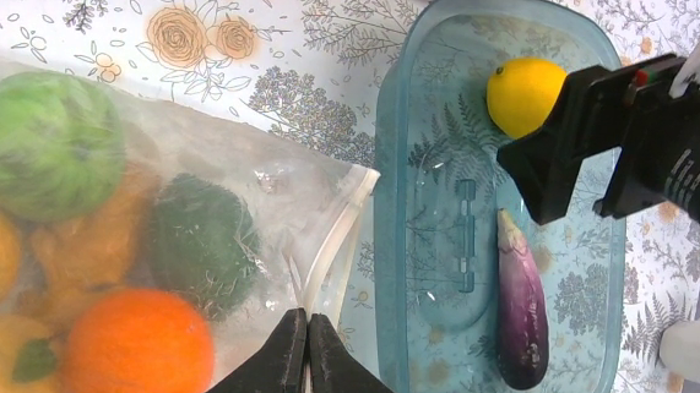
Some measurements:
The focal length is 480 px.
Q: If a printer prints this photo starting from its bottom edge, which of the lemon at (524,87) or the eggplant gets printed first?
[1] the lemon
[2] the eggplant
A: 2
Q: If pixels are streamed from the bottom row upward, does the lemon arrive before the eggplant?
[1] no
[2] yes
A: 1
